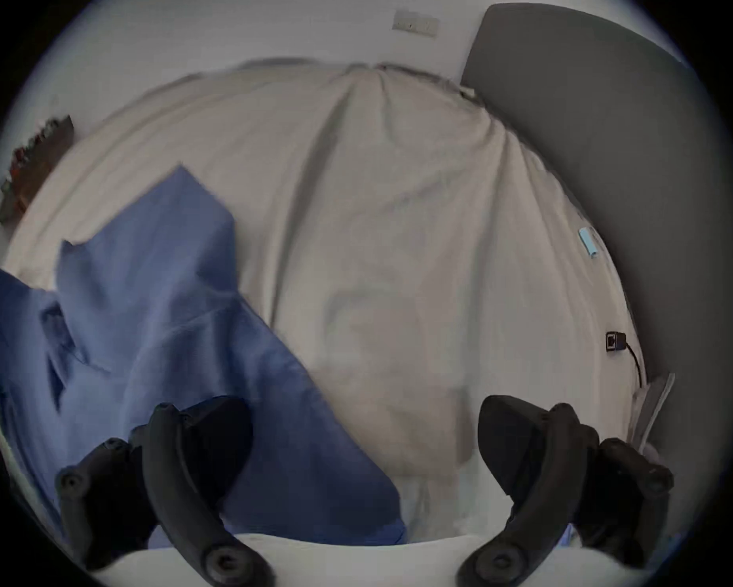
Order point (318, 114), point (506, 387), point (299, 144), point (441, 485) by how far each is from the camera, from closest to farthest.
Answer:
point (441, 485) < point (506, 387) < point (299, 144) < point (318, 114)

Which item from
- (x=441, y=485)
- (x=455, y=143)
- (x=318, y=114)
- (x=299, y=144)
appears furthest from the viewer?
(x=455, y=143)

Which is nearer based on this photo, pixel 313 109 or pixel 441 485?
pixel 441 485

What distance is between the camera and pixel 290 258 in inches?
4.81

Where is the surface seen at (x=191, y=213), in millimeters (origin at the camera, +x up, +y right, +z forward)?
(58, -125, 123)

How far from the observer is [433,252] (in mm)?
146

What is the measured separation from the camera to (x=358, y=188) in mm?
162

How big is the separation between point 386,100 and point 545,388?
44.6cm

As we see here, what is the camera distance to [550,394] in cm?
11.7

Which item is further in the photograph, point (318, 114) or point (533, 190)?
point (533, 190)

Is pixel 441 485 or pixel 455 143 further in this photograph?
pixel 455 143

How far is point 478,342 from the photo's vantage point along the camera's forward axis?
4.83 inches

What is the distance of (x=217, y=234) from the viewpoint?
11.7 cm

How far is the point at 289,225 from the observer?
0.434 feet

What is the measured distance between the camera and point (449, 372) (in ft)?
0.363

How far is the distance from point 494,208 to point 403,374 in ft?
0.622

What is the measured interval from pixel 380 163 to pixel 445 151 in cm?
10.8

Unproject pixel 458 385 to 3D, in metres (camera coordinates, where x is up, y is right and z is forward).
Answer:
(-0.049, 0.050, 0.108)

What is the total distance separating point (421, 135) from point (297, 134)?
6.15 inches

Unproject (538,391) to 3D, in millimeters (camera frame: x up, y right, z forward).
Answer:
(-67, 119, 116)

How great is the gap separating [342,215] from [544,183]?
0.399 meters

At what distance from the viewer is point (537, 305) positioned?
149 mm

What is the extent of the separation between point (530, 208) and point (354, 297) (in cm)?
26.1
